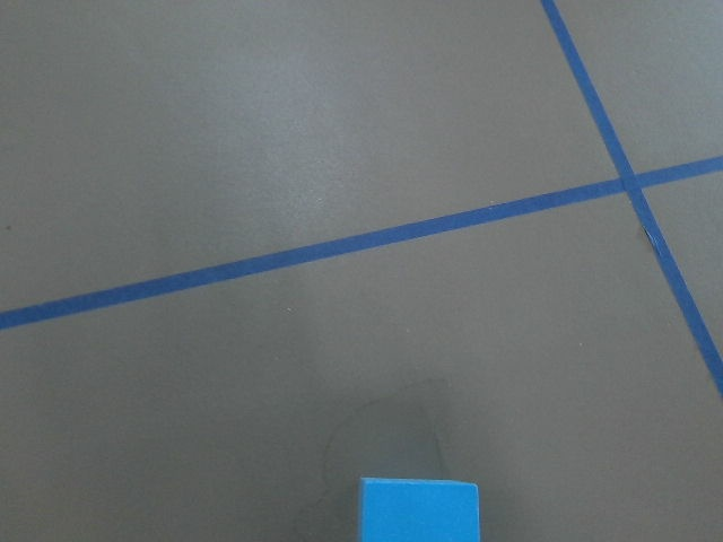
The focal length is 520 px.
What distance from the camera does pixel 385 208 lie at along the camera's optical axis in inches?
12.94

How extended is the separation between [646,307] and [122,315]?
31.1 centimetres

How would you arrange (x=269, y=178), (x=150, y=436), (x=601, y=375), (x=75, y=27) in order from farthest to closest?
1. (x=75, y=27)
2. (x=269, y=178)
3. (x=601, y=375)
4. (x=150, y=436)

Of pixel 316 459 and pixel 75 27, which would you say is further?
pixel 75 27

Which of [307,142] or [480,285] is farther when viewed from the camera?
[307,142]

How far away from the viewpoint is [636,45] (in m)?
0.38

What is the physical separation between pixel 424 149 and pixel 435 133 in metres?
0.01

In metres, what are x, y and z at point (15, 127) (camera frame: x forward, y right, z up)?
(0.334, -0.223, 0.091)

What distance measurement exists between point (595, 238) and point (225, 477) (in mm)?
261

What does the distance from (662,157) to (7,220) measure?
422mm

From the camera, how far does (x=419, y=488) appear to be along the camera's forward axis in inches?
9.01

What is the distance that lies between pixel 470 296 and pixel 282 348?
11.5 centimetres

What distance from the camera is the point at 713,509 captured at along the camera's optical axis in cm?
27.9

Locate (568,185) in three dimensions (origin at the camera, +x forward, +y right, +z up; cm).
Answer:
(34.1, 13.6, 5.5)

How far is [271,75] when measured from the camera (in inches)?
14.06

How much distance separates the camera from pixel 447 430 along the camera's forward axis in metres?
0.29

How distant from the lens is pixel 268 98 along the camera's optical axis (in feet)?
1.15

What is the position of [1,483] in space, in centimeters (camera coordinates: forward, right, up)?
(26.5, -18.5, -11.0)

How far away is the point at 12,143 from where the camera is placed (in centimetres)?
32.9

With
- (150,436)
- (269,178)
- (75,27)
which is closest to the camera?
(150,436)

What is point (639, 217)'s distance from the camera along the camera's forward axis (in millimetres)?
337

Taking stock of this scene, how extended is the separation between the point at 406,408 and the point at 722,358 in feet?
0.63

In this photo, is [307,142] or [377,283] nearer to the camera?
[377,283]
